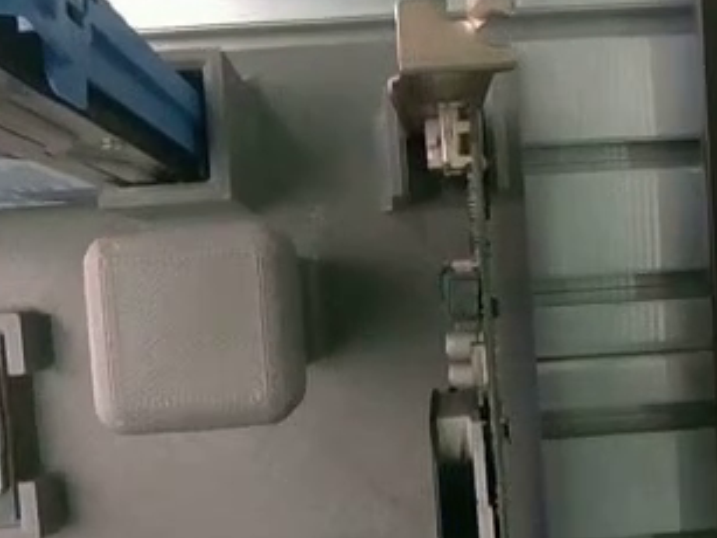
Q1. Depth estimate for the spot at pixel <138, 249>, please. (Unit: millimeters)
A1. Approximately 131 mm.

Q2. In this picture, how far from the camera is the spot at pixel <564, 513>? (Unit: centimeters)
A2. Approximately 27.1 cm.

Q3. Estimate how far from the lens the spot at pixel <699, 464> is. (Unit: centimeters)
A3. Approximately 26.9 cm.

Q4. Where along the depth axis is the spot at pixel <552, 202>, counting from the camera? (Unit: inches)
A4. Approximately 10.8 in.

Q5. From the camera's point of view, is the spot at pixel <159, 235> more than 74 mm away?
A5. Yep.

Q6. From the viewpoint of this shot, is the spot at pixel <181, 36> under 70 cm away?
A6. Yep.

